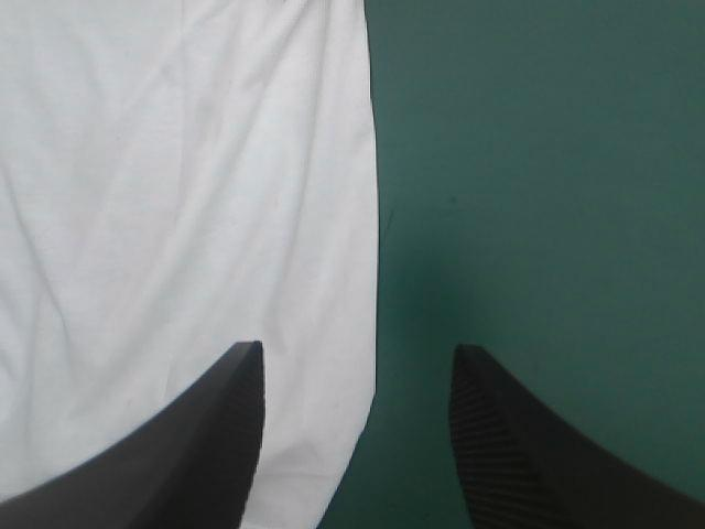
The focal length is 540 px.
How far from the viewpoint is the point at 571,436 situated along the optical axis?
0.271ft

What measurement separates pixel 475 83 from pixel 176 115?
17.6cm

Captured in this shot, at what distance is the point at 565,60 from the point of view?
301 millimetres

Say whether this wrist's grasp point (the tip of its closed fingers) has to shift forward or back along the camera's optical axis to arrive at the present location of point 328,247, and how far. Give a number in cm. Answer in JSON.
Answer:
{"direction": "forward", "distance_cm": 17.7}

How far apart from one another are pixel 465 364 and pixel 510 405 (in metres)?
0.017

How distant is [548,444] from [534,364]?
0.237 metres

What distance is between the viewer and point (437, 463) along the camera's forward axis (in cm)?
30.7

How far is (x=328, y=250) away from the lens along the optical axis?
299 mm

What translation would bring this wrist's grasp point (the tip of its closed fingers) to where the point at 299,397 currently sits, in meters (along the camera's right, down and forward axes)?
(-0.030, 0.055, 0.178)

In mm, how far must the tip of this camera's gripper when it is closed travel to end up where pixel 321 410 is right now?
186

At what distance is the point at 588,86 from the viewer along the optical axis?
0.983 feet

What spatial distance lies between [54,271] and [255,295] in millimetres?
125

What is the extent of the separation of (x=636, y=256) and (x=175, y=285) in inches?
10.12

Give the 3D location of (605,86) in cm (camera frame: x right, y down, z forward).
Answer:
(13.8, -8.3, 29.9)

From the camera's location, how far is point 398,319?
0.312 meters

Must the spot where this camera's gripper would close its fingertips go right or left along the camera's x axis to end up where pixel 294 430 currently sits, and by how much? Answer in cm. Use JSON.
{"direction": "left", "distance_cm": 3.3}

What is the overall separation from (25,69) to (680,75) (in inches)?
14.89

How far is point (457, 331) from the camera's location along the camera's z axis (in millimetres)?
307

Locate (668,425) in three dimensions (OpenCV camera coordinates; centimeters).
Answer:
(16.9, 10.0, 29.2)

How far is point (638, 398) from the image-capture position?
29.5 centimetres

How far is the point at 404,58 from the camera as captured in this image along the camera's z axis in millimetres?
312

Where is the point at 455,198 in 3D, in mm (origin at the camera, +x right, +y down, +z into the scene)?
(59, -23, 309)
